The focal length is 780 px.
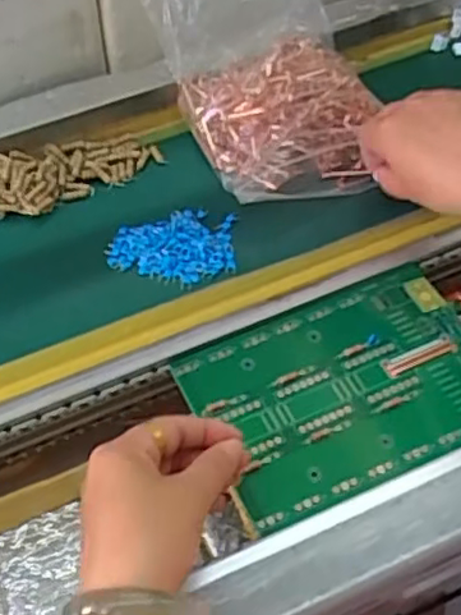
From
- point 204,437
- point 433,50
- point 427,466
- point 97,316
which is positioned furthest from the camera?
point 433,50

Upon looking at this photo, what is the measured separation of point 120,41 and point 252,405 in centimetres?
39.5

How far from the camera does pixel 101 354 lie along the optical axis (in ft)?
1.557

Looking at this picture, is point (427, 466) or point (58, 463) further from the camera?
point (58, 463)

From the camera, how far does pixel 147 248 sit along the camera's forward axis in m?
0.515

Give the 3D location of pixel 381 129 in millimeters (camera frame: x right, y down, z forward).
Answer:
(95, -113, 504)

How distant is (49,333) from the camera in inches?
19.18

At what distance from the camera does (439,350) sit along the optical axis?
49.1 centimetres

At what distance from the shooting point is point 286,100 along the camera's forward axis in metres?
0.557

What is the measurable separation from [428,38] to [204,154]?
232mm

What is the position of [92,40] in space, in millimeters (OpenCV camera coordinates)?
(-124, -239, 688)

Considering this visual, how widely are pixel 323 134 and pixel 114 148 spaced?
0.155 m

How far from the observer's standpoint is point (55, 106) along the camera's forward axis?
26.80 inches

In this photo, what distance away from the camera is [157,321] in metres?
0.484

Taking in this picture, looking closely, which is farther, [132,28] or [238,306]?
[132,28]

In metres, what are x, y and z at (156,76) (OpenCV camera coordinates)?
(-0.069, -0.214, 0.716)

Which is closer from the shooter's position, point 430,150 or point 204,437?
point 204,437

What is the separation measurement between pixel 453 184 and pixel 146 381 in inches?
8.68

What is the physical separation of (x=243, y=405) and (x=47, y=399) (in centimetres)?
11.7

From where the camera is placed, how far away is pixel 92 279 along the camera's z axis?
51.3cm

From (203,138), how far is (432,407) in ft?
0.831

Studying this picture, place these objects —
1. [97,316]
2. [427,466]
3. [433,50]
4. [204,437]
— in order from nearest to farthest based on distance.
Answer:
[204,437] → [427,466] → [97,316] → [433,50]

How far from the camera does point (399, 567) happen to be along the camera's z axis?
404 mm
